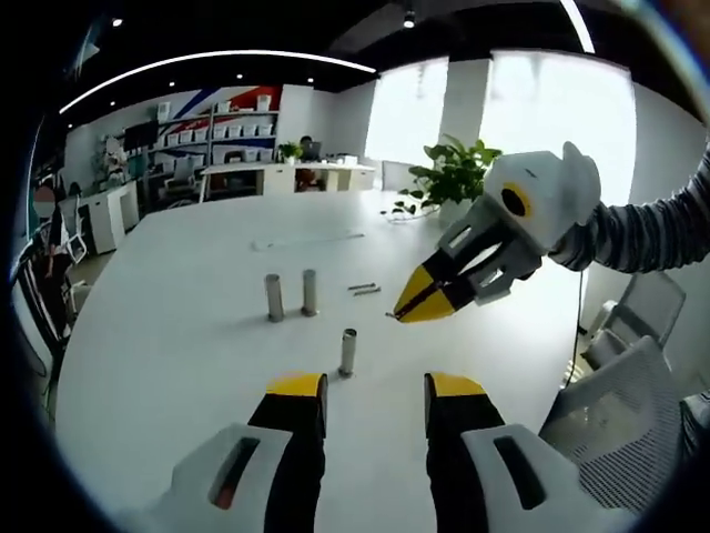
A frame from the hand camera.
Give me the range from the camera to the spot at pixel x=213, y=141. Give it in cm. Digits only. 331.3
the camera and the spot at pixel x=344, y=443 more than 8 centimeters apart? yes
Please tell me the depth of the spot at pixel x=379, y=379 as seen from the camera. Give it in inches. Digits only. 9.6
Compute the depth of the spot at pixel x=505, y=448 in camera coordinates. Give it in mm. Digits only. 49
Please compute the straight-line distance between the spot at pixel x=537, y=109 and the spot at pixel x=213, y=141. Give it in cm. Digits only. 520.1
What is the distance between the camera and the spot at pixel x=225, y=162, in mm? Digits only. 3670
